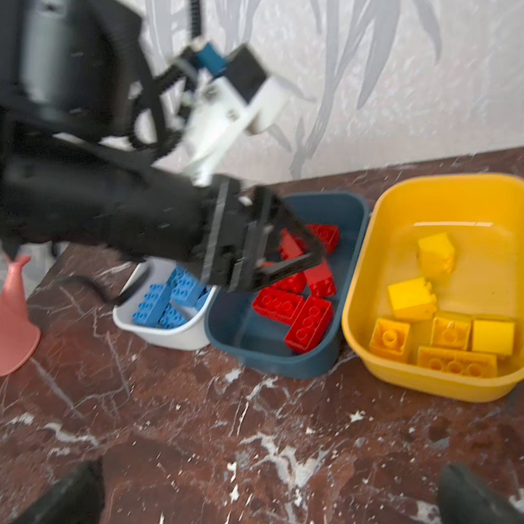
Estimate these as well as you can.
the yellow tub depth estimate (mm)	408
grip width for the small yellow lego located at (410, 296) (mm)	45
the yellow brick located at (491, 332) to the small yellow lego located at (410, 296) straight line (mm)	79
